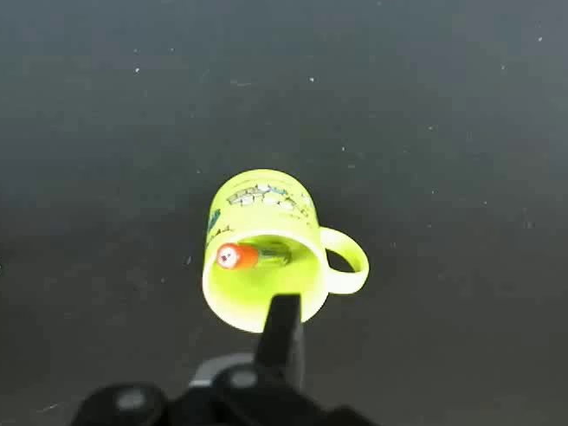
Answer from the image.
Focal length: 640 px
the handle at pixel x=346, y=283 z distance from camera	46.0cm
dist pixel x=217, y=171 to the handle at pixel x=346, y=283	13.2cm
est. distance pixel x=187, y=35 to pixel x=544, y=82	26.7cm
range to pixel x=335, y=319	57.7cm
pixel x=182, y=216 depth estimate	51.5cm
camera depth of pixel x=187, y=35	44.8cm
